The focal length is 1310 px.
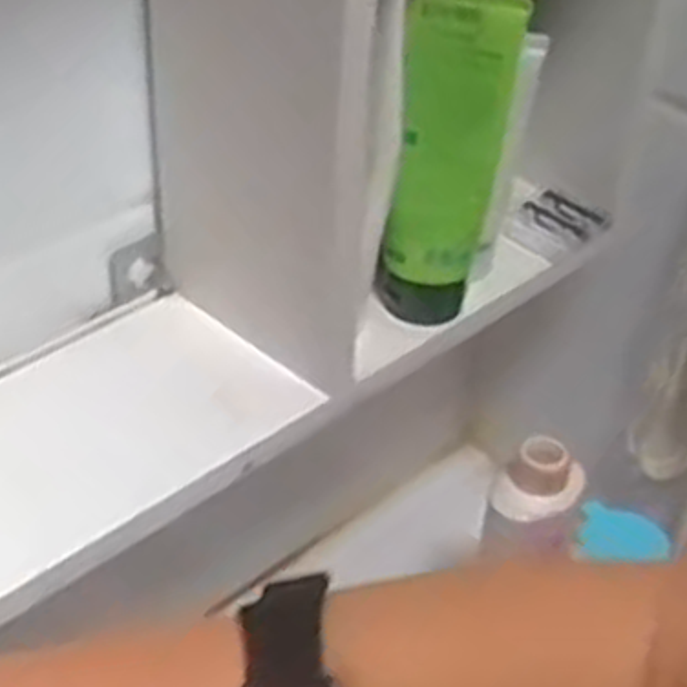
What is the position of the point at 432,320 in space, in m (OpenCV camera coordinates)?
(0.041, -0.010, 0.606)

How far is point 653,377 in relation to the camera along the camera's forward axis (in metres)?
0.754

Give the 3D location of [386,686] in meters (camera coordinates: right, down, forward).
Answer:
(0.012, 0.094, 0.354)

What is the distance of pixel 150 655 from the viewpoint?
364 millimetres

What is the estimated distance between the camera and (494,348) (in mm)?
793

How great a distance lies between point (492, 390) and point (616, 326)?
99 mm

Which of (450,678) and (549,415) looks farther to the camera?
(549,415)

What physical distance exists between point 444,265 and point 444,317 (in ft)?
0.089

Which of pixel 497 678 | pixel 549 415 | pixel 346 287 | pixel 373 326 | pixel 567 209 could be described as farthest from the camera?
pixel 549 415

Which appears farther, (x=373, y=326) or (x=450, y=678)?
(x=373, y=326)

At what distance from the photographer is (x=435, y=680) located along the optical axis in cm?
34.9

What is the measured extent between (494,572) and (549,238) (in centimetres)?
32.0

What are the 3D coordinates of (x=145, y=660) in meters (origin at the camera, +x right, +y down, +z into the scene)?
(-0.055, 0.088, 0.362)

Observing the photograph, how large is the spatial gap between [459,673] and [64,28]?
32.3 cm

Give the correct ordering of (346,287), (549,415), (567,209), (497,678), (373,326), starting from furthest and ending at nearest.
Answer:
(549,415) > (567,209) > (373,326) > (346,287) > (497,678)

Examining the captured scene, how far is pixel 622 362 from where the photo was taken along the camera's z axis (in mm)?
770

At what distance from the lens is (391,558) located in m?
0.838

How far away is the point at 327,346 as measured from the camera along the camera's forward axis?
561 mm

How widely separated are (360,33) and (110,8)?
117 millimetres

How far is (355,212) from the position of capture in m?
0.529

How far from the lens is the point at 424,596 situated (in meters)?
0.372

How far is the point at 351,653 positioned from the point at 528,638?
50 mm

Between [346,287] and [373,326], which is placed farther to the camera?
[373,326]
